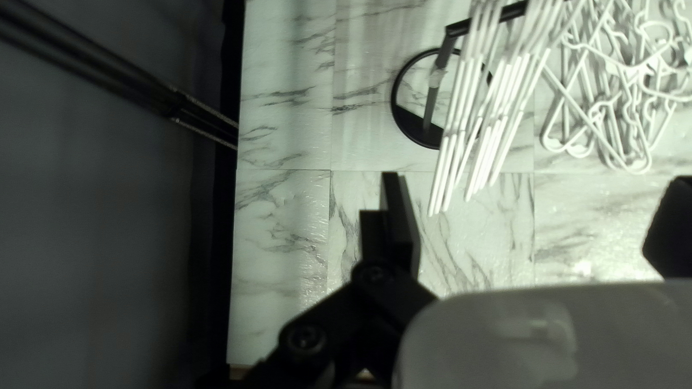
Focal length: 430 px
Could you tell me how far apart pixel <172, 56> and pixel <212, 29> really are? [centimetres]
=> About 17.0 centimetres apart.
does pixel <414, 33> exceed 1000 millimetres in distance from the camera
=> No
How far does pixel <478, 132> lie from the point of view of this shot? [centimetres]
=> 45.6 centimetres from the camera.
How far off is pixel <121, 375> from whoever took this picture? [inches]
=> I'd say 23.9 inches.
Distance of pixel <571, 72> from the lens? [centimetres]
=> Somewhere near 66.8 centimetres.
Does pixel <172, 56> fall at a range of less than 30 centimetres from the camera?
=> No
